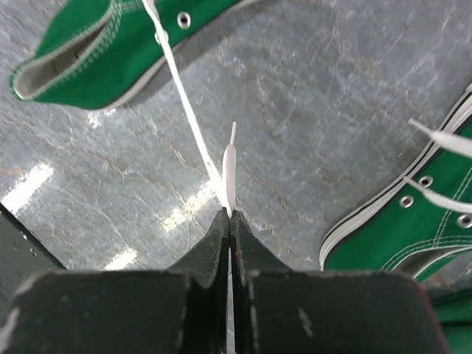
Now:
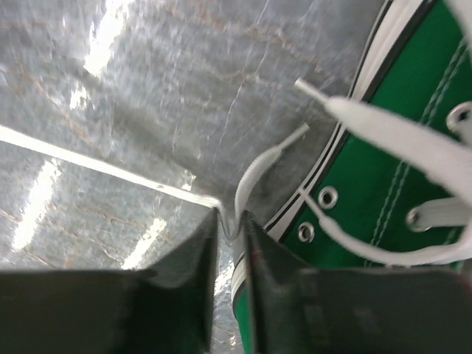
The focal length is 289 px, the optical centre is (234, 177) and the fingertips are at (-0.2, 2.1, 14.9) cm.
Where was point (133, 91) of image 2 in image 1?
[313, 101]
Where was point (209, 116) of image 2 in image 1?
[350, 127]
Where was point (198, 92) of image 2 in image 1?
[349, 112]
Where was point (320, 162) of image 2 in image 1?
[417, 162]
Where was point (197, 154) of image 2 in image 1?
[332, 148]
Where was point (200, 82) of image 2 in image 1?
[353, 106]
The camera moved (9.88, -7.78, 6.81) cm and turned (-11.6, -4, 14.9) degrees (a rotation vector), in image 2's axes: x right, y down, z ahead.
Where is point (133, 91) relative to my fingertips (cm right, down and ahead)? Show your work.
Same point in image 1: (313, 101)
Lens distortion: small
With the camera's turn undone = (313, 101) rotated by (11.6, 4, -14.9) degrees = (310, 9)
Shift in x = 310 - 133 = 177 px
Pixels from centre = 310 - 234 = 76 px
Depth = (focal length · move right - pixels from centre · move ahead) / shift = (289 · 9.88 - 76 · 6.81) / 177 = (2855.32 - 517.56) / 177 = 2337.76 / 177 = 13.2 cm
Right of the camera = (x - centre x) · depth / focal length = (133 - 234) · 13.2 / 289 = -4.6 cm
Down from the camera = (y - centre y) · depth / focal length = (91 - 177) · 13.2 / 289 = -3.9 cm
Offset = (right, down, depth) - fingertips = (-4.6, -3.9, 13.2) - (-0.2, 2.1, 14.9) = (-4.4, -6.0, -1.7) cm
Between the fingers? no
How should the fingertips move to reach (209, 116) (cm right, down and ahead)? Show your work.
Same point in image 1: (350, 127)
Lens distortion: small
With the camera's turn undone = (350, 127) rotated by (11.6, 4, -14.9) degrees = (356, 27)
Shift in x = 356 - 209 = 147 px
Pixels from centre = 356 - 234 = 122 px
Depth = (focal length · move right - pixels from centre · move ahead) / shift = (289 · 9.88 - 122 · 6.81) / 147 = (2855.32 - 830.82) / 147 = 2024.5 / 147 = 13.8 cm
Right of the camera = (x - centre x) · depth / focal length = (209 - 234) · 13.8 / 289 = -1.2 cm
Down from the camera = (y - centre y) · depth / focal length = (116 - 177) · 13.8 / 289 = -2.9 cm
Offset = (right, down, depth) - fingertips = (-1.2, -2.9, 13.8) - (-0.2, 2.1, 14.9) = (-1.0, -5.0, -1.1) cm
Between the fingers? no
